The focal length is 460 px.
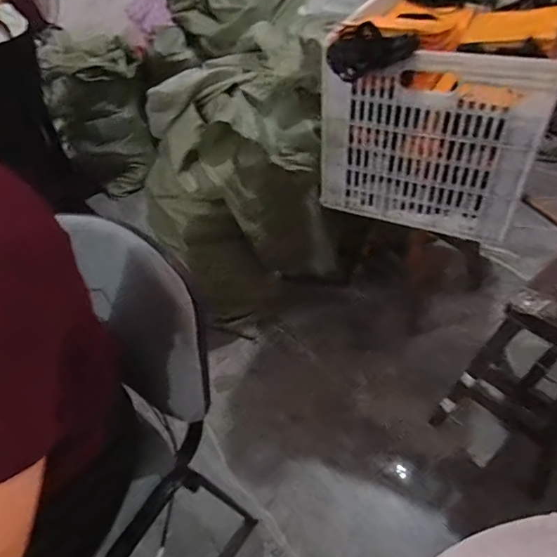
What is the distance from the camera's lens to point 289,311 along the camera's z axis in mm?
1426

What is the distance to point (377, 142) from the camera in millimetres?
975

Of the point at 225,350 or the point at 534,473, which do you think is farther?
the point at 225,350

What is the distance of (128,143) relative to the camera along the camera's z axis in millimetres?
1851

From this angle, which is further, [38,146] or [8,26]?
[38,146]

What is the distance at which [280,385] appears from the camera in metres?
1.446

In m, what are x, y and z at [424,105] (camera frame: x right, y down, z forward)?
(0.276, -0.329, 0.883)

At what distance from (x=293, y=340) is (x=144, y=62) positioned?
1237mm

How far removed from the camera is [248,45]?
1.283 meters

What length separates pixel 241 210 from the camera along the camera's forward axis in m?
1.224

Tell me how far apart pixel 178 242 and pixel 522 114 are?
2.993 ft

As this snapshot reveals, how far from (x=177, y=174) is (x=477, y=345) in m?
0.979

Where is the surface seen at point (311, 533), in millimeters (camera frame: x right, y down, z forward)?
(72, 575, 1078)

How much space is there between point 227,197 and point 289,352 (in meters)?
0.531

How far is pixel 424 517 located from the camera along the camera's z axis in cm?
107.9

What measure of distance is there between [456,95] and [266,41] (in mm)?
615

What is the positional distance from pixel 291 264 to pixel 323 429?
18.35 inches

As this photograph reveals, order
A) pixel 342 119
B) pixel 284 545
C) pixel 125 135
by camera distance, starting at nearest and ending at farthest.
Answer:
1. pixel 342 119
2. pixel 284 545
3. pixel 125 135

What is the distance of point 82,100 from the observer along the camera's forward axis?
1.711 m

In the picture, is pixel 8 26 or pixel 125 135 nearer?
pixel 8 26

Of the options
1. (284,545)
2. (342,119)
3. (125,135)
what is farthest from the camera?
(125,135)

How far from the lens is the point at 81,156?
1.933 m

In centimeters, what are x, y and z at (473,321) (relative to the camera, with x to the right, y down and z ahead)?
(55.0, 11.9, 135.2)
